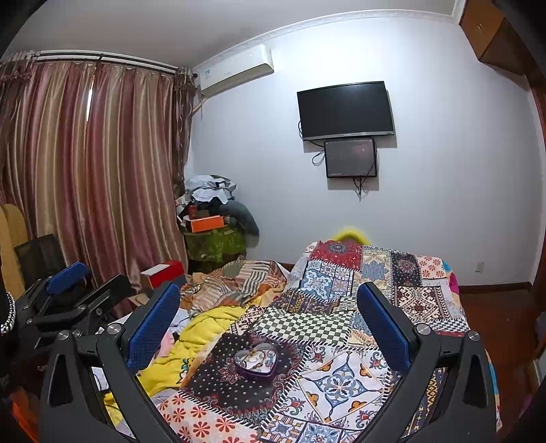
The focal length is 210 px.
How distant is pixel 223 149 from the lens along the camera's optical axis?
204.3cm

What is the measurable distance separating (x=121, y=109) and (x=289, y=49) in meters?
1.666

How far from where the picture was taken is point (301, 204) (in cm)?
178.1

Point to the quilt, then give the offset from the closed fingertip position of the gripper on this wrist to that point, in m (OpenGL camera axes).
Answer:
(341, 375), offset (0.159, -0.282, -0.217)

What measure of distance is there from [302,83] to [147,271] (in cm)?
188.7

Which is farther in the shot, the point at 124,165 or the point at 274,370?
the point at 124,165

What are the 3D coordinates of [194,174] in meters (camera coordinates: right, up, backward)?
(-0.825, 0.593, -2.290)

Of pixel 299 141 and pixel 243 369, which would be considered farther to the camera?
pixel 299 141

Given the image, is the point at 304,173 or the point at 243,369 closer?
the point at 243,369

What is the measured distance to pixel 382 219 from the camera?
1470mm

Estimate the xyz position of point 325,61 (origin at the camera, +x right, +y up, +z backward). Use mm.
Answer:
(498, 1389, -1335)

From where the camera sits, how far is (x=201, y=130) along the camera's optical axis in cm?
213.2

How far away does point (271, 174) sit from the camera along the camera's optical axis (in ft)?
6.070

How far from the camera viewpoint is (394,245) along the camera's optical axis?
4.786 feet

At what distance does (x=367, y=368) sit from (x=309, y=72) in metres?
1.966

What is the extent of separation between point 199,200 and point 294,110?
114.3 cm

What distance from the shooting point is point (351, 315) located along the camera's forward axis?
54.0 cm

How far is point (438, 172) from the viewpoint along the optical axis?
45.13 inches
